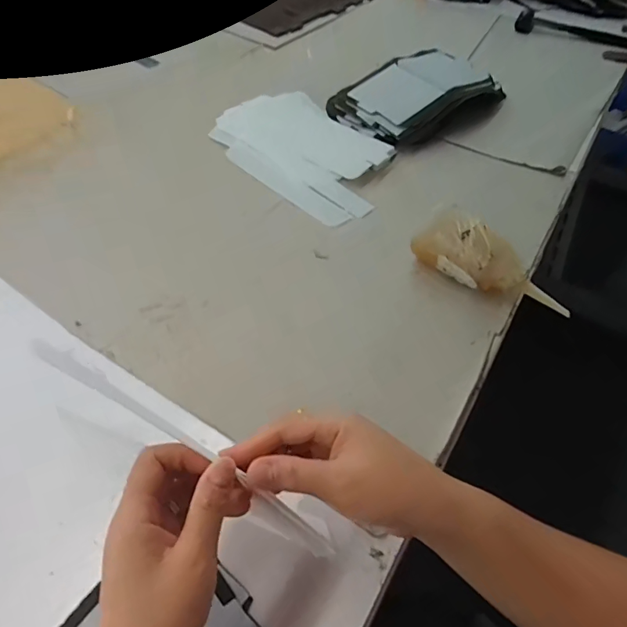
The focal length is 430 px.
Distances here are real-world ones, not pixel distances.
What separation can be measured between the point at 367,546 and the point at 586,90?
38.88 inches

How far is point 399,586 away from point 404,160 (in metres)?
0.507

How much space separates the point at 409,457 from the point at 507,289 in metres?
0.255

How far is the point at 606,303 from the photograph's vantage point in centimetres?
142.2

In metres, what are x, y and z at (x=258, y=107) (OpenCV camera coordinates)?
(-0.085, -0.318, 0.669)

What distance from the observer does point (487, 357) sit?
0.409 meters

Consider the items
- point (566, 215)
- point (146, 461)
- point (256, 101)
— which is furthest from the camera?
point (566, 215)

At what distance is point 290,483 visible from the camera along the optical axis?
234 mm

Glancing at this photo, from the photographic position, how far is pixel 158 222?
0.518 meters

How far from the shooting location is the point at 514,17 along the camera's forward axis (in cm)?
93.9

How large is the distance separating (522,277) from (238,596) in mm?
367

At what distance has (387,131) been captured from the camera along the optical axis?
0.623 meters

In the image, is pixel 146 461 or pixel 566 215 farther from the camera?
pixel 566 215

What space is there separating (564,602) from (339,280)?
326 mm

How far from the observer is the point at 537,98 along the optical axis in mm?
1040

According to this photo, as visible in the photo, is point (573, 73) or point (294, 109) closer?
point (294, 109)

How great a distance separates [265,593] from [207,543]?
0.108 m

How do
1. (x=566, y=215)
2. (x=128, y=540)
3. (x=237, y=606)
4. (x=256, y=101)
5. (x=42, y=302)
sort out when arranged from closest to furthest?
(x=128, y=540)
(x=237, y=606)
(x=42, y=302)
(x=256, y=101)
(x=566, y=215)

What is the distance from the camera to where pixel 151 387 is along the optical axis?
15.30 inches

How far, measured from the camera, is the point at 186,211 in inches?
20.77

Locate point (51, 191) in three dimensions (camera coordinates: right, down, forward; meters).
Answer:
(-0.330, -0.154, 0.547)

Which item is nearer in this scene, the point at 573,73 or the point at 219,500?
the point at 219,500

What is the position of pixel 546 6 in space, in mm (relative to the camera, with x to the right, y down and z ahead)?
(538, -708, 1002)
